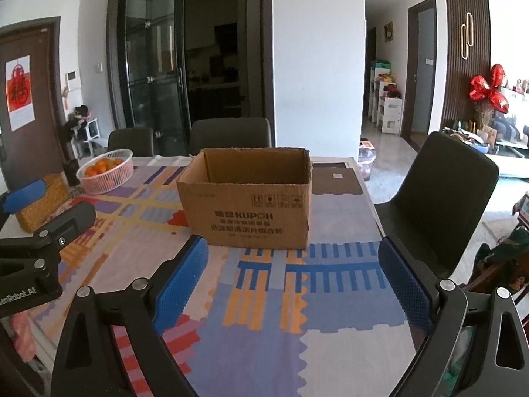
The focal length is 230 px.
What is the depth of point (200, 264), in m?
0.097
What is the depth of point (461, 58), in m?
1.709
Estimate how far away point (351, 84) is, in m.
1.370
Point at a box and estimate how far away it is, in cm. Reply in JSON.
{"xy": [241, 197], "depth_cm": 35.5}
